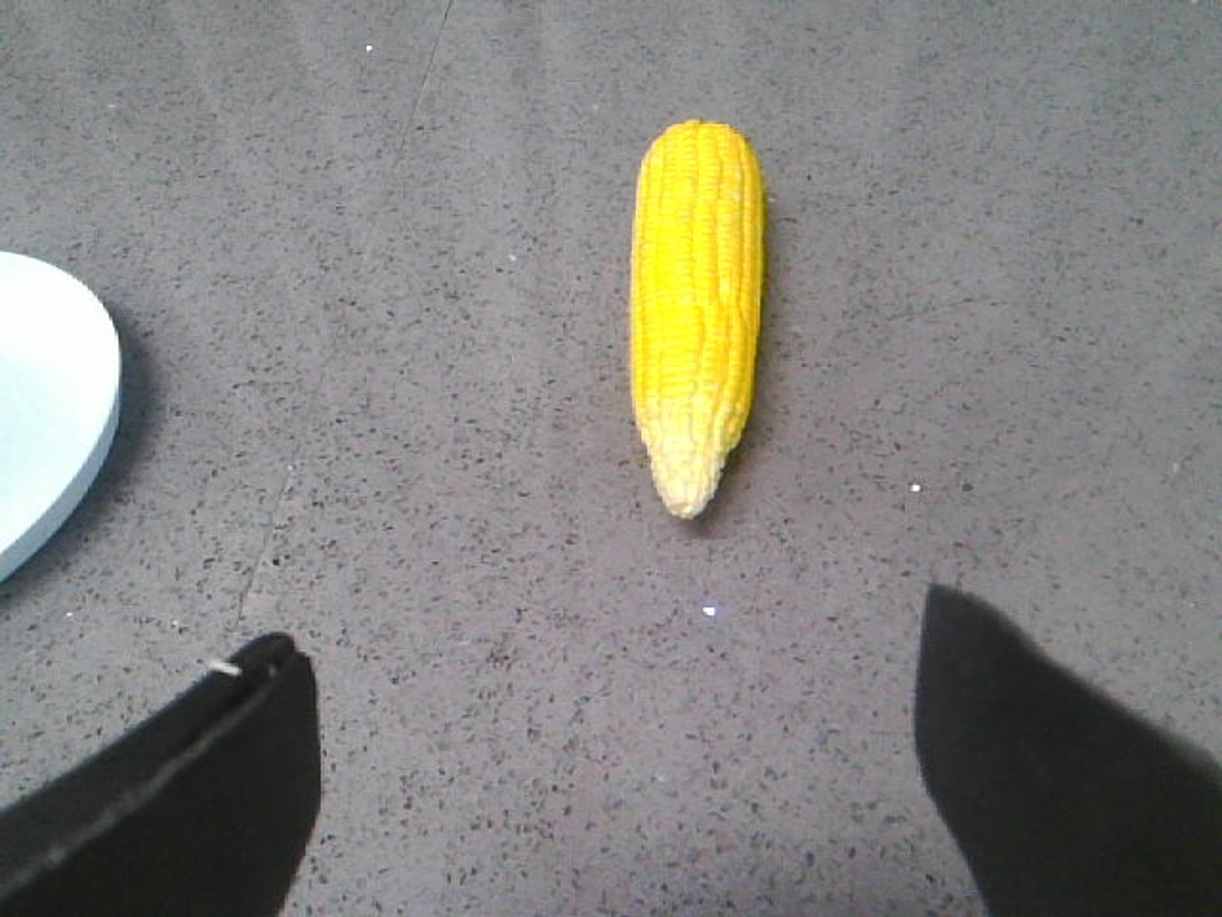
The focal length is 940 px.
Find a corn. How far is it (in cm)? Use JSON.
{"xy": [697, 230], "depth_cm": 34.3}
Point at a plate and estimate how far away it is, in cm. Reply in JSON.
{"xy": [58, 333], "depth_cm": 36.7}
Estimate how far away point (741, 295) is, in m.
0.33
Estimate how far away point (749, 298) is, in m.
0.33
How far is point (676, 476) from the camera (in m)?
0.30
